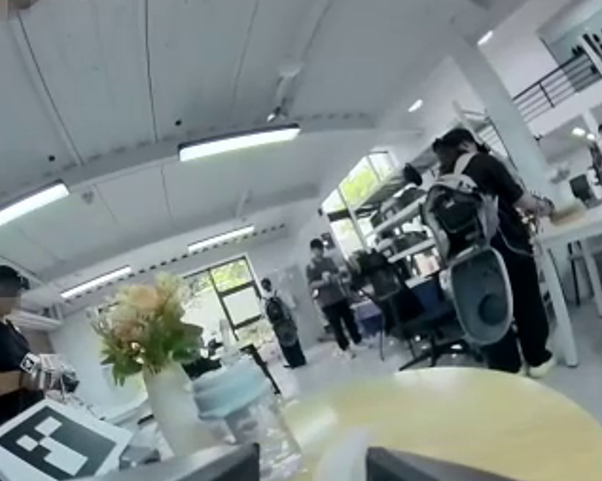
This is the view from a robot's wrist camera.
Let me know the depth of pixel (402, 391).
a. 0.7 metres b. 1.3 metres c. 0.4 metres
c
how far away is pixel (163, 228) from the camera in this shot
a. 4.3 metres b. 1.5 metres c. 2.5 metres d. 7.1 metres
a
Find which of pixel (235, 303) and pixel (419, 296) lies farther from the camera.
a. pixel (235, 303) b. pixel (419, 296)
a
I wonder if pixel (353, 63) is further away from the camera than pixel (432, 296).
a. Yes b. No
a
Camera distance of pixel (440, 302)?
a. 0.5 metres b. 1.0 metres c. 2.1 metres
c
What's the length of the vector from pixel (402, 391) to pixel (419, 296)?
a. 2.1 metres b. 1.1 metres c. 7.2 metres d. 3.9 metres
a
